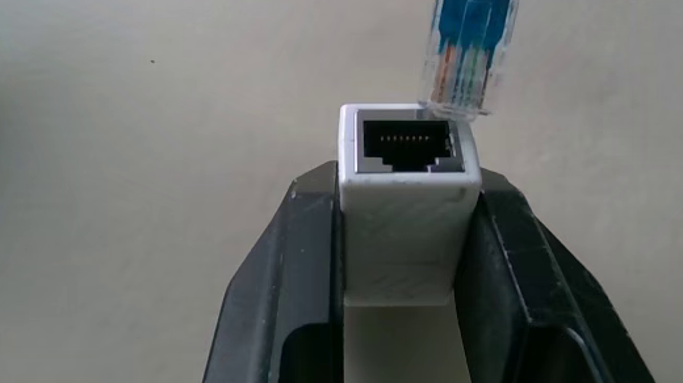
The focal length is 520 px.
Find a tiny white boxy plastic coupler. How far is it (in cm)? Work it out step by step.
Location: (406, 202)
Edge pixels: (340, 205), (476, 205)
Size in pixels = 476 − 340 = 136 px
Actual size ≈ 2.0 cm
Depth = focal length × actual size / size in pixels = 520 × 2.0 / 136 = 7.6 cm
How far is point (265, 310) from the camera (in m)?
0.06
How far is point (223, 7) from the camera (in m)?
0.15
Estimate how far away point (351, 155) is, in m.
0.08
